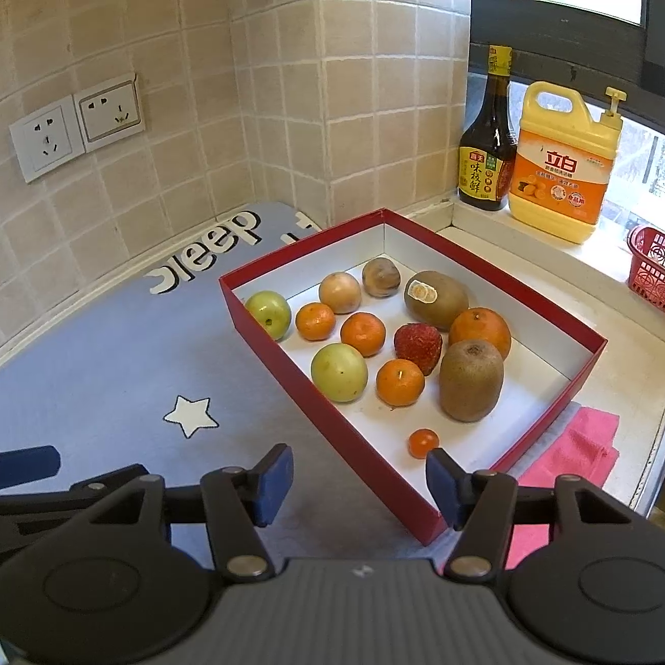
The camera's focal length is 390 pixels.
### If the red basket at (x=641, y=282) is the target, which direction of camera turn would correct the aim, right or left?
Right.

### To keep a tool well away from the yellow detergent jug at (x=568, y=153), on which side of the strawberry at (x=417, y=342) should it wait, right or left in the image?
Left.

### If the arm was aimed at the yellow detergent jug at (x=568, y=153) but stopped at the tiny orange fruit at (x=400, y=379), on which side of its target did it miss, right or left?
Left.

### For the red box at (x=553, y=354) to come late in a sideways sweep across the picture, which side should the sweep start on, left or right?
Left.

### Suppose the red box at (x=553, y=354) gets nudged to the right in the picture; would it end up more centred?
No.

